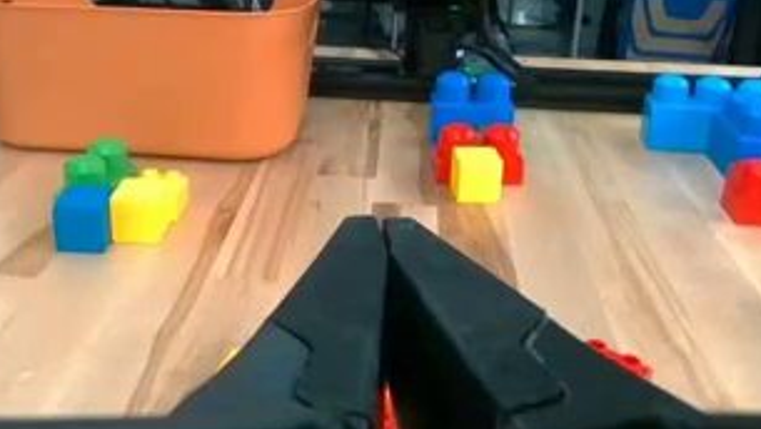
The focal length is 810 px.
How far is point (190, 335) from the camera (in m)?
0.41
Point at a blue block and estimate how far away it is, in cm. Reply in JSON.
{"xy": [677, 110], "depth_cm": 65.1}
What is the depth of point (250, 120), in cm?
60.3
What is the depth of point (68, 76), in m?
0.60
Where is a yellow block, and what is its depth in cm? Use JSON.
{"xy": [477, 160], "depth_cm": 55.9}
